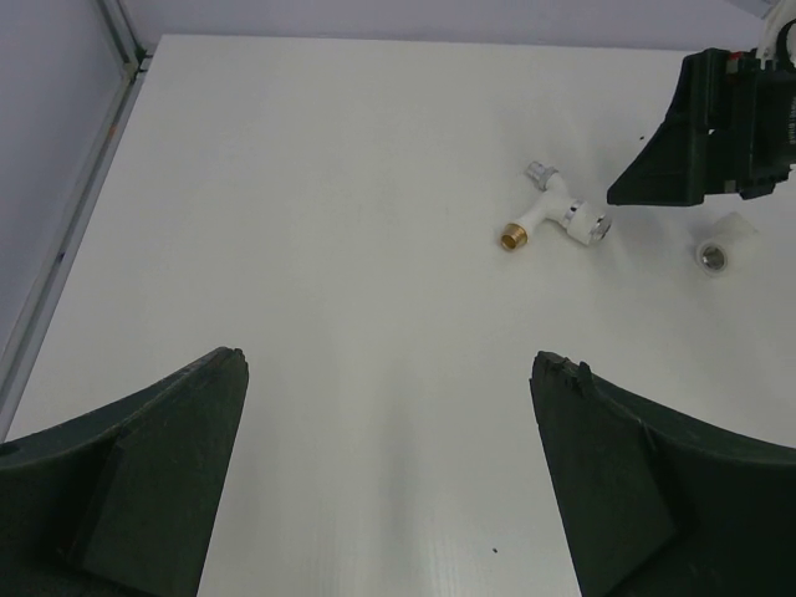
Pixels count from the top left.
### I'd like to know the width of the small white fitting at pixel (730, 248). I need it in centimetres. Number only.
3.9

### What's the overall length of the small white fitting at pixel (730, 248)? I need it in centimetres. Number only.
5.7

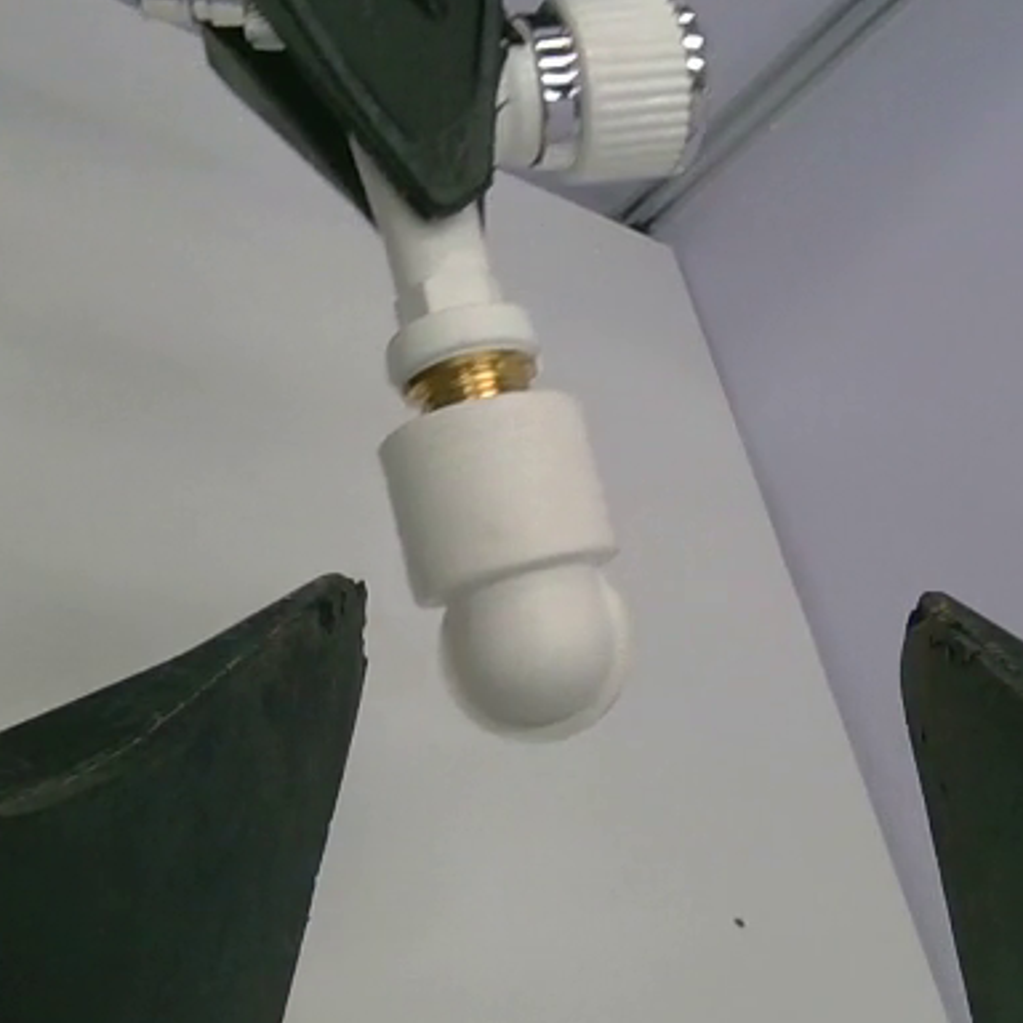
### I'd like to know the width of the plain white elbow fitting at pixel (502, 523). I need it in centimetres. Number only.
3.5

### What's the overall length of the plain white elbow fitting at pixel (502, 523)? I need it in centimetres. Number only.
5.8

